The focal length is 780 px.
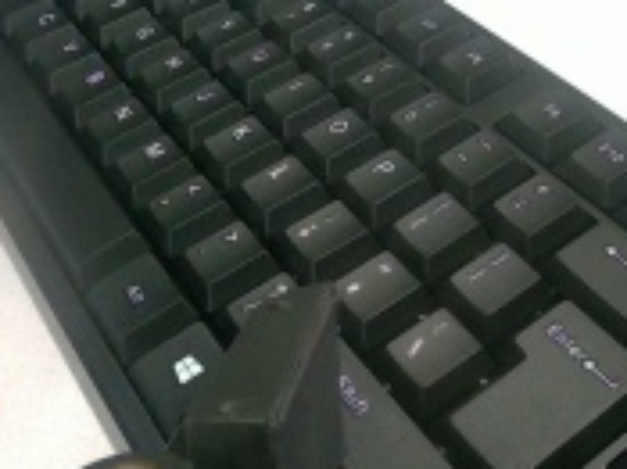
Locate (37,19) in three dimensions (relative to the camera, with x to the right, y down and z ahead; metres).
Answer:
(-0.078, -0.061, 0.246)

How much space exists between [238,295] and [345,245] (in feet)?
0.079

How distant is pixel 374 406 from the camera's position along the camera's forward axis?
136mm

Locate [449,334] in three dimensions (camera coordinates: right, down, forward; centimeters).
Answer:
(2.6, 1.9, 14.2)

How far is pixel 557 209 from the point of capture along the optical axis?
0.156m

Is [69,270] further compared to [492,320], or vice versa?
[69,270]

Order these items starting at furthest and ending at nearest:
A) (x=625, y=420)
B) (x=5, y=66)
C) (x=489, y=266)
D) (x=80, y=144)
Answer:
(x=5, y=66) → (x=80, y=144) → (x=489, y=266) → (x=625, y=420)

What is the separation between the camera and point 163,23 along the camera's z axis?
240mm

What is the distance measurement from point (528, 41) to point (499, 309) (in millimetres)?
120

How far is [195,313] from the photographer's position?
0.529 ft

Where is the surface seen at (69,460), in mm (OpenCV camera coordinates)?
(-49, 46, 165)

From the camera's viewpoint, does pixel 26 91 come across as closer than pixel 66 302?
No

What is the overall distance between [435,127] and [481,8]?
0.285ft

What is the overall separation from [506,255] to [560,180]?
0.029m

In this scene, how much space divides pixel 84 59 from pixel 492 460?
16.1 cm

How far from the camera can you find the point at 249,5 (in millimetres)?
231

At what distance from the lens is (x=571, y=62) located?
224 millimetres

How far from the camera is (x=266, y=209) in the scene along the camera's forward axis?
0.567ft

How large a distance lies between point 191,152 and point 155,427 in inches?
2.95

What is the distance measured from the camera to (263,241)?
0.574ft

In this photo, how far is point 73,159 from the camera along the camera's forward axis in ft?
0.660

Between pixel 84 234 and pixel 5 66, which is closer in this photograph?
pixel 84 234

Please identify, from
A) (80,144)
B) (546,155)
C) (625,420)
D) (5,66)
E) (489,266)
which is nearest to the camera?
(625,420)
